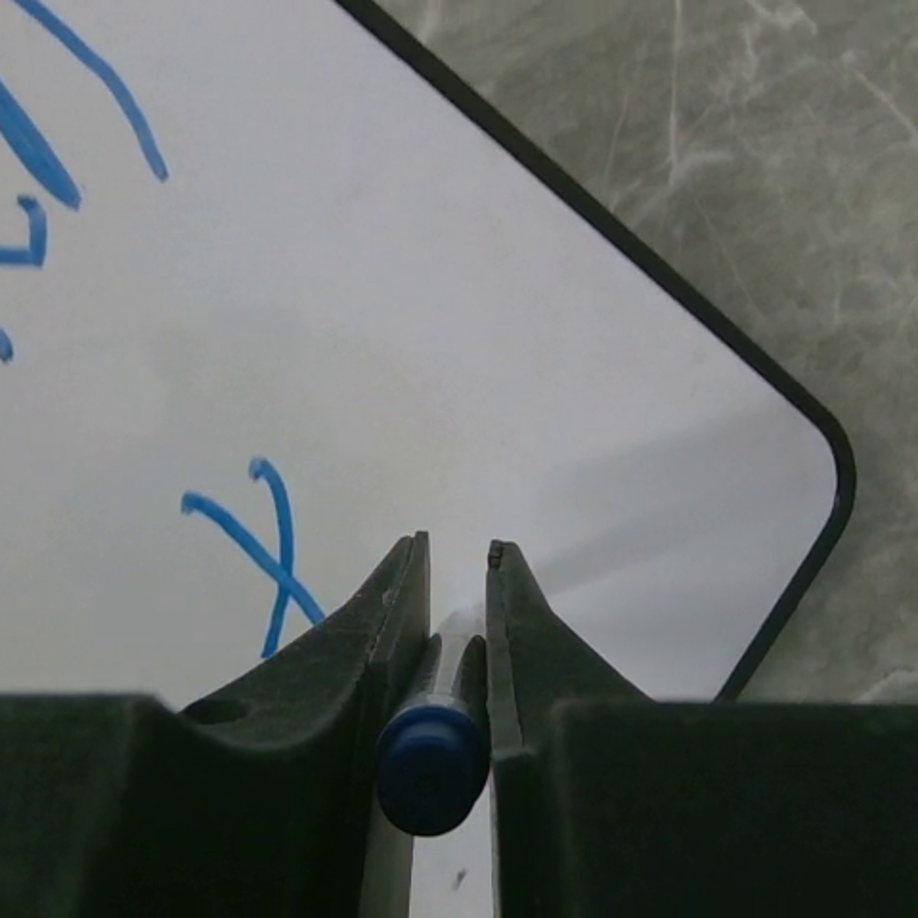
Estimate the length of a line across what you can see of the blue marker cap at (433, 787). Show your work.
Real span ≈ 1.3 cm
Edge pixels: (433, 704), (433, 834)
Span in pixels = 834 − 704 = 130 px
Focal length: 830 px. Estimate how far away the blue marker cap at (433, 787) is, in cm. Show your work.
Depth = focal length × real span ÷ span in pixels = 830 × 1.3 ÷ 130 = 8.3 cm
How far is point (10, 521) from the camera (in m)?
0.190
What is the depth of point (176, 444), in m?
0.189
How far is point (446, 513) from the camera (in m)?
0.214
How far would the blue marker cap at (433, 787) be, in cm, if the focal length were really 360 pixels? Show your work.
Depth = focal length × real span ÷ span in pixels = 360 × 1.3 ÷ 130 = 3.6 cm
